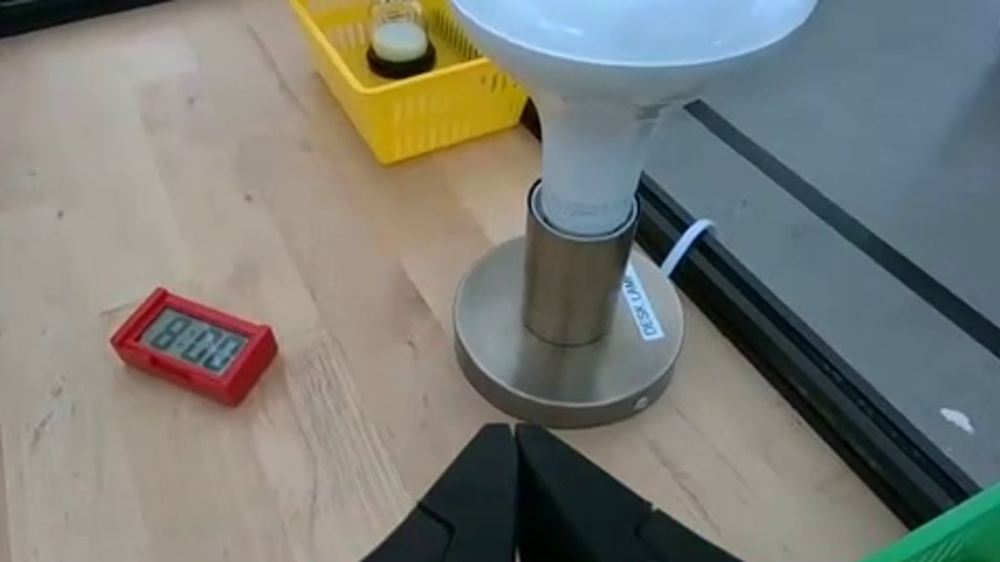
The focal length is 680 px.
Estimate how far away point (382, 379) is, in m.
0.29
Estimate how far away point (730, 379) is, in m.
0.29
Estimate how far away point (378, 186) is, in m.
0.37
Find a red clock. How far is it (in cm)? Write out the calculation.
Position in the image: (184, 342)
Endpoints: (128, 318), (262, 371)
Size in pixels = √((262 − 128)² + (371 − 318)²) = 144 px
Real size ≈ 6.5 cm
Distance from the camera = focal length × real size / size in pixels = 680 × 6.5 / 144 = 30.7 cm
